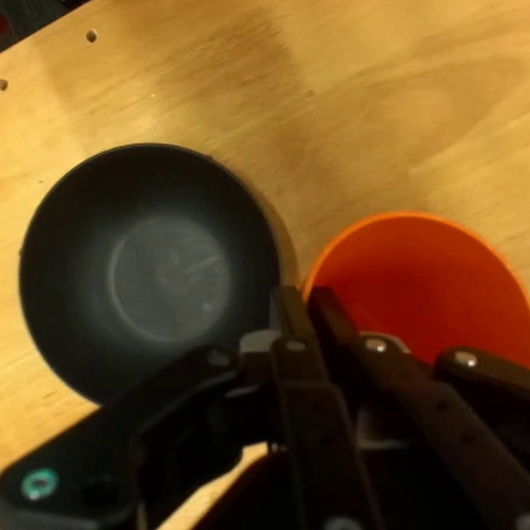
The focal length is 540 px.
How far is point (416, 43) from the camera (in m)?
0.374
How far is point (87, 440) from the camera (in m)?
0.094
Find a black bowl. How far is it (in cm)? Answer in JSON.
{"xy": [149, 256], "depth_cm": 40.7}
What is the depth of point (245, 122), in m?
0.396
